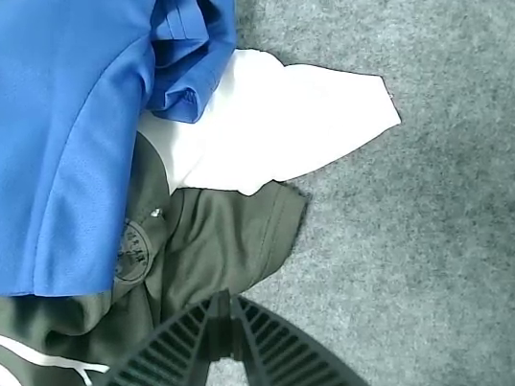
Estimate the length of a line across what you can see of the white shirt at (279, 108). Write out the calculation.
Physical size: about 12.6 cm
Edge pixels: (159, 168), (350, 73)
Apparent size = sqrt((350 - 159)^2 + (168 - 73)^2) = 213 px
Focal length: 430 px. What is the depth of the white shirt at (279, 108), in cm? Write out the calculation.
Depth = focal length * physical size / apparent size = 430 * 12.6 / 213 = 25.4 cm
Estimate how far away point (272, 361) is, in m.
0.098
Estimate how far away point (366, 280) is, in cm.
25.9
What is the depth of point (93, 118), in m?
0.201
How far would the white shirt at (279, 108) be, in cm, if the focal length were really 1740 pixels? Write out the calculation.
Depth = focal length * physical size / apparent size = 1740 * 12.6 / 213 = 102.9 cm
